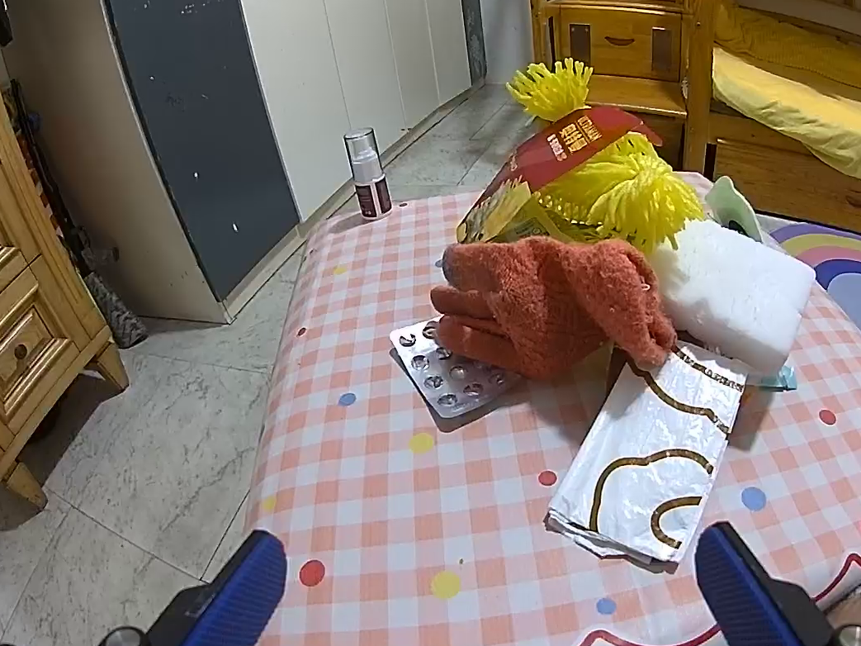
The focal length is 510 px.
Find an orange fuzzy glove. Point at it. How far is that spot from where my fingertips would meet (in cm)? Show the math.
Where the fingertips would meet: pixel (490, 528), depth ≈ 13.1 cm
Orange fuzzy glove: pixel (550, 309), depth ≈ 27.8 cm
Ahead = object depth - fingertip depth = 27.8 - 13.1 = 14.7 cm
Right of the fingertips ≈ 3.3 cm
Down from the fingertips ≈ -8.3 cm
Total distance = √(ahead² + right² + down²) = √(14.7² + 3.3² + (-8.3)²) = 17.2 cm
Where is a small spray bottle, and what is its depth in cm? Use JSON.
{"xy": [368, 177], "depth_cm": 47.2}
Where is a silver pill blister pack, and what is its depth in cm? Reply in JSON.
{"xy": [451, 375], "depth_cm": 32.8}
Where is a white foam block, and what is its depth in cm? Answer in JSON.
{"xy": [731, 301], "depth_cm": 25.2}
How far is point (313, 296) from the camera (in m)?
0.419
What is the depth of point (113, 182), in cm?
85.3
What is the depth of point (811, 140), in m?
1.046
